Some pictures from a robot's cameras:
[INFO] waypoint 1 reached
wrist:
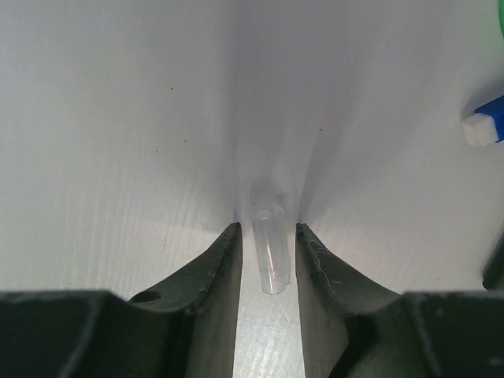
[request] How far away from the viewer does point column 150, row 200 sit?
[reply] Looking through the camera, point column 150, row 200 is about 6 inches away.
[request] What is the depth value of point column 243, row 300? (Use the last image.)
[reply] Along the camera's viewing axis, point column 243, row 300 is 7 inches out.
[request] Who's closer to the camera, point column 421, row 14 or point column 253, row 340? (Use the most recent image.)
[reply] Of point column 421, row 14 and point column 253, row 340, the shallower in depth is point column 421, row 14.
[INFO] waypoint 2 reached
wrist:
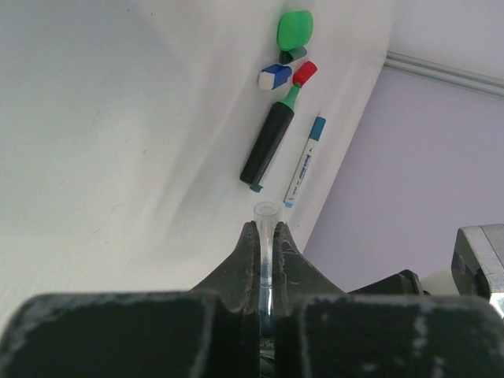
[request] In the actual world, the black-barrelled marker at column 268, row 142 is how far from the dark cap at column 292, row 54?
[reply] The 3D distance between the black-barrelled marker at column 268, row 142 and the dark cap at column 292, row 54 comes to 3 inches.
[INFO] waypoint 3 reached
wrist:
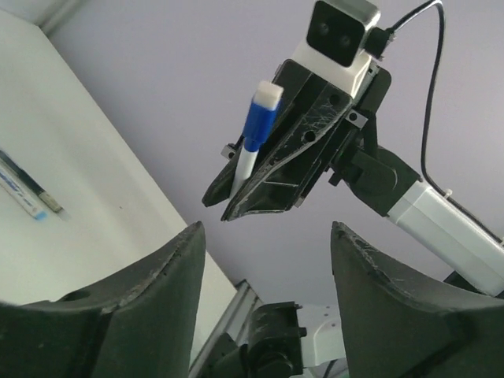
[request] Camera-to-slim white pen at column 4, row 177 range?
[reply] Measured from the camera, the slim white pen at column 4, row 177 is 16 inches away.
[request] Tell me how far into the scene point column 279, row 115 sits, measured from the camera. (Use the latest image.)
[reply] Judging by eye, point column 279, row 115 is 9 inches from the camera.
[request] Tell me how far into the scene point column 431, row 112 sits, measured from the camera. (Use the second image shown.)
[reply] Judging by eye, point column 431, row 112 is 30 inches from the camera.
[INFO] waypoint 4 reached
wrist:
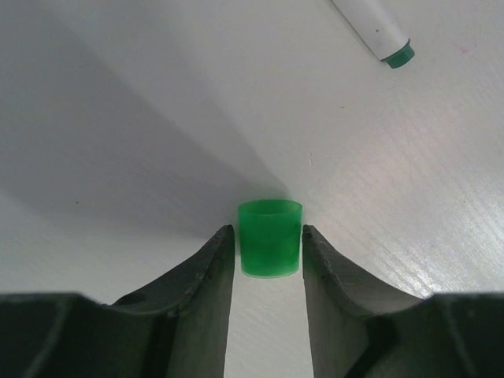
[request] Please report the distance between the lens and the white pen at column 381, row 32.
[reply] The white pen at column 381, row 32 is at a depth of 5 inches.
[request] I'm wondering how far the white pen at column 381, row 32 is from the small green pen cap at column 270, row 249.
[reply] The distance from the small green pen cap at column 270, row 249 to the white pen at column 381, row 32 is 4 inches.
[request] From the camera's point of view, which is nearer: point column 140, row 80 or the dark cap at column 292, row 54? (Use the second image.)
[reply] Depth-wise, of point column 140, row 80 and the dark cap at column 292, row 54, the nearer is point column 140, row 80.
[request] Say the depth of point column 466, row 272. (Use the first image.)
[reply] The z-distance from the camera to point column 466, row 272 is 6 inches.
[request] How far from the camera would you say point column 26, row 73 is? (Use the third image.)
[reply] Relative to the camera, point column 26, row 73 sits at a depth of 23 inches.
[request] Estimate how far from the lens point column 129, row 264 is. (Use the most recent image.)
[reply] Relative to the camera, point column 129, row 264 sits at a depth of 6 inches.
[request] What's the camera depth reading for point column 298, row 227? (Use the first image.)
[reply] Point column 298, row 227 appears at a camera distance of 6 inches.
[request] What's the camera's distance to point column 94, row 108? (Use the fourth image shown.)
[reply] The picture puts point column 94, row 108 at a depth of 5 inches.
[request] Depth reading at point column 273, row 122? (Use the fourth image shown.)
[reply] In camera coordinates, point column 273, row 122 has a depth of 5 inches.
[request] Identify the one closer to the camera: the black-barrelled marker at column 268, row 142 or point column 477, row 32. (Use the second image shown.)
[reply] Of the black-barrelled marker at column 268, row 142 and point column 477, row 32, nearest the camera position is the black-barrelled marker at column 268, row 142.
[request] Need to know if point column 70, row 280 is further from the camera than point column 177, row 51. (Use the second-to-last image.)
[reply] No.
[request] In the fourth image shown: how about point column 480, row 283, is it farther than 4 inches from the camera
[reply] Yes.
